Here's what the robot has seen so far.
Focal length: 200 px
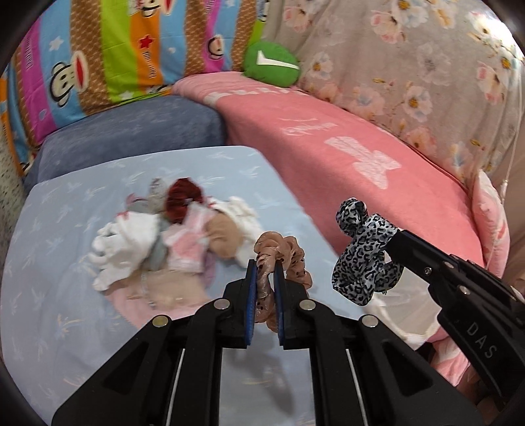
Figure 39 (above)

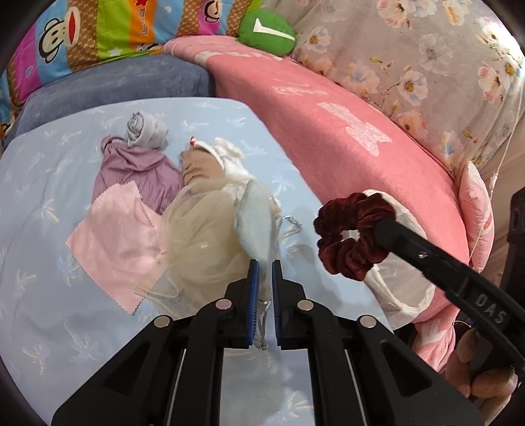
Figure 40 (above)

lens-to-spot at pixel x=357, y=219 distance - 13.6 cm
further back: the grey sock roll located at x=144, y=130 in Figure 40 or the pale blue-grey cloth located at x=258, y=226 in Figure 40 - the grey sock roll
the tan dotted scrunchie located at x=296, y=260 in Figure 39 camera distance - 13.7 cm
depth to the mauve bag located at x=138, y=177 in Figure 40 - 21.2 cm
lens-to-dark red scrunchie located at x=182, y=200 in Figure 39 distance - 24.5 cm
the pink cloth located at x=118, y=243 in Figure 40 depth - 15.6 cm
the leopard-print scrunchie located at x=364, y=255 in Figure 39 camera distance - 13.0 cm
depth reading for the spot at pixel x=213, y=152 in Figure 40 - 24.4 cm
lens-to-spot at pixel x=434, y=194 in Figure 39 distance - 50.7 cm
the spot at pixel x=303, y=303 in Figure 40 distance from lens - 7.7 cm
